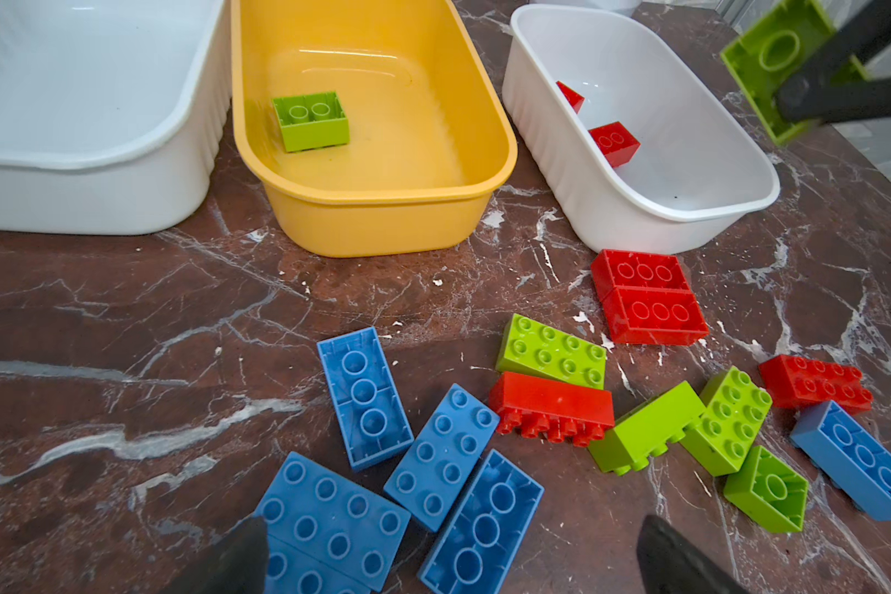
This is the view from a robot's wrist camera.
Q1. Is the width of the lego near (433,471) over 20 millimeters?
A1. yes

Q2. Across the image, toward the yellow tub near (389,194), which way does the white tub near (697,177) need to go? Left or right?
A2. left

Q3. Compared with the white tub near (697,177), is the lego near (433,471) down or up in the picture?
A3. down

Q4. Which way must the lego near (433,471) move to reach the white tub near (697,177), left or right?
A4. right

